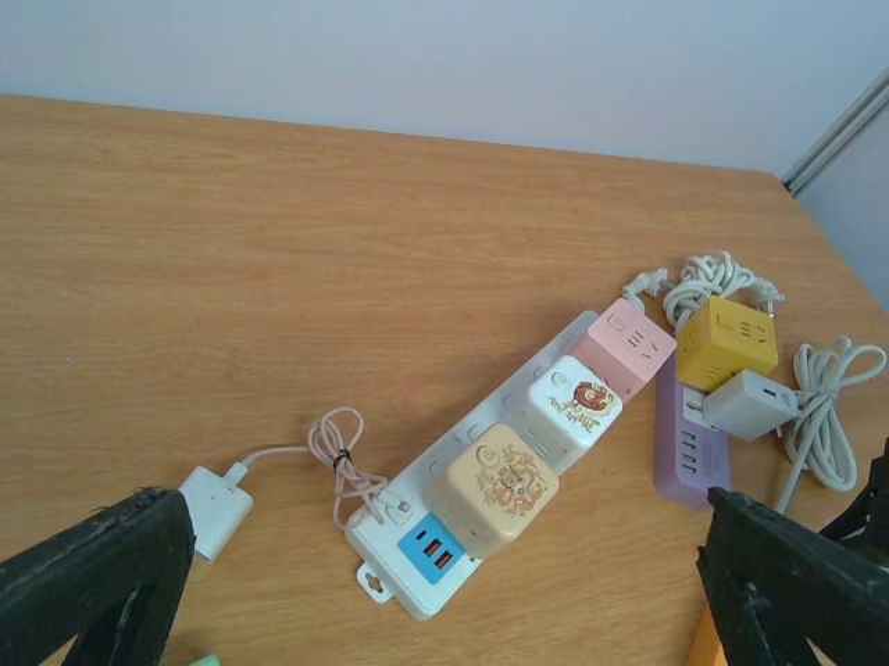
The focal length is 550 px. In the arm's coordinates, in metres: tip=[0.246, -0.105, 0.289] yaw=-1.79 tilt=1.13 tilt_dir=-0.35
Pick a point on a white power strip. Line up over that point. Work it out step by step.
White power strip: pixel (386, 575)
Going straight down, the gripper lands: below the image
Error right in the image ≈ 0.037 m
Error up in the image ≈ 0.054 m
Image right, in the arm's axes = (cos(yaw), sin(yaw)) = (cos(-1.79), sin(-1.79)) = (-0.217, -0.976)
Image up, in the arm's axes = (-sin(yaw), cos(yaw)) = (0.976, -0.217)
Move = error right × image right + error up × image up = 0.037 × (-0.217, -0.976) + 0.054 × (0.976, -0.217) = (0.045, -0.048) m
Goal = tip + move = (0.246, -0.105) + (0.045, -0.048) = (0.291, -0.153) m
Distance to move = √(0.045² + (-0.048)²) = 0.066 m
Already lined up (within 0.02 m)? 0.066 ≥ 0.02, so no
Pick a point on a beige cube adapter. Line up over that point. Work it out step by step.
Beige cube adapter: pixel (497, 484)
Going straight down, the gripper lands: below the image
Error right in the image ≈ 0.087 m
Error up in the image ≈ 0.093 m
Image right, in the arm's axes = (cos(yaw), sin(yaw)) = (cos(-1.79), sin(-1.79)) = (-0.217, -0.976)
Image up, in the arm's axes = (-sin(yaw), cos(yaw)) = (0.976, -0.217)
Move = error right × image right + error up × image up = 0.087 × (-0.217, -0.976) + 0.093 × (0.976, -0.217) = (0.072, -0.105) m
Goal = tip + move = (0.246, -0.105) + (0.072, -0.105) = (0.318, -0.210) m
Distance to move = √(0.072² + (-0.105)²) = 0.127 m
Already lined up (within 0.02 m)? 0.127 ≥ 0.02, so no
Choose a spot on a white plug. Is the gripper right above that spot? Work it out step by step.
White plug: pixel (752, 403)
Going straight down, the gripper lands: below the image
Error right in the image ≈ 0.311 m
Error up in the image ≈ 0.191 m
Image right, in the arm's axes = (cos(yaw), sin(yaw)) = (cos(-1.79), sin(-1.79)) = (-0.217, -0.976)
Image up, in the arm's axes = (-sin(yaw), cos(yaw)) = (0.976, -0.217)
Move = error right × image right + error up × image up = 0.311 × (-0.217, -0.976) + 0.191 × (0.976, -0.217) = (0.119, -0.345) m
Goal = tip + move = (0.246, -0.105) + (0.119, -0.345) = (0.365, -0.450) m
Distance to move = √(0.119² + (-0.345)²) = 0.365 m
Lined up (within 0.02 m)? 0.365 ≥ 0.02, so no
